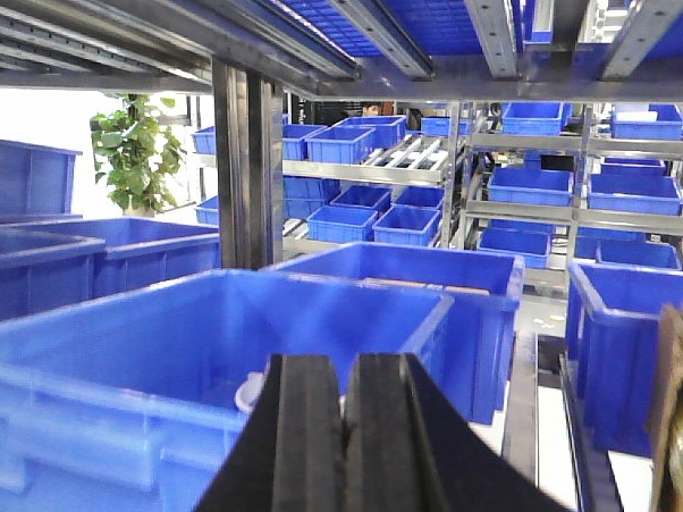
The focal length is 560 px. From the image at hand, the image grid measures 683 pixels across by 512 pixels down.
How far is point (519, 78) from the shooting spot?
970 millimetres

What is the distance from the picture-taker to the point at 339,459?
88mm

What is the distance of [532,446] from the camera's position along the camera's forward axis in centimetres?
62.7

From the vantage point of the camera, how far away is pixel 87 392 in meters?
0.338

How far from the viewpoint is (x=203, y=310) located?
2.350ft

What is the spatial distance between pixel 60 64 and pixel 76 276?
0.552 metres

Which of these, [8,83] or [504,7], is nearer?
[504,7]

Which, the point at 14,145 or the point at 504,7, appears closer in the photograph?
the point at 504,7

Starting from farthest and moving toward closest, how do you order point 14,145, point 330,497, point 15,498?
point 14,145
point 15,498
point 330,497

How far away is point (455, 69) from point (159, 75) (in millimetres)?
607

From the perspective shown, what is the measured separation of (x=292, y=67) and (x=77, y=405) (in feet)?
2.473

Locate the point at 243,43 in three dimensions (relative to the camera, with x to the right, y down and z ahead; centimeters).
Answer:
(-13.7, -30.1, 79.7)

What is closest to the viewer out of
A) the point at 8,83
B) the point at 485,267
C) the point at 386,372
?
the point at 386,372

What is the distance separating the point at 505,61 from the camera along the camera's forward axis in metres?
0.855

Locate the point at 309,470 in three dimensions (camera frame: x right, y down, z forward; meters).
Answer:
(-0.005, 0.031, 0.084)

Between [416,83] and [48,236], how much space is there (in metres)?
0.667

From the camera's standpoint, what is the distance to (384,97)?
104.5cm

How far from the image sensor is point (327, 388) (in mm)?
106

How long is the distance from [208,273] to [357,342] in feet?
0.699

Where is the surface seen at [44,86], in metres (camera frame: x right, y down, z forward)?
(-0.658, -0.377, 1.261)

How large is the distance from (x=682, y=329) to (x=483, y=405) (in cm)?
30.8

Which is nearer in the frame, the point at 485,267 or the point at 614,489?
the point at 614,489

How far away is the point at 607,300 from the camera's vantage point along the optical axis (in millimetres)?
1068
